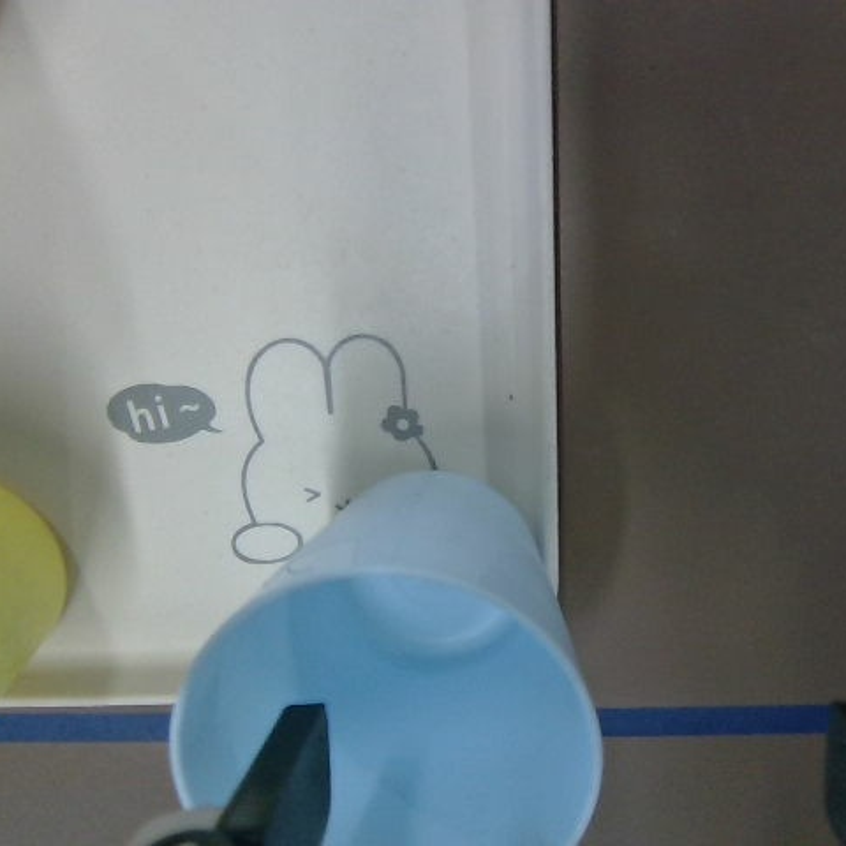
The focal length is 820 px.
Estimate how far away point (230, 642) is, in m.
0.158
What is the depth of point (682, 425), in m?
0.210
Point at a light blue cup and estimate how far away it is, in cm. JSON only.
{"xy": [415, 617], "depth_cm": 21.8}
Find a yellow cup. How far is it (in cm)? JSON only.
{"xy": [11, 573], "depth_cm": 19.7}
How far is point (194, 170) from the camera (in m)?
0.190
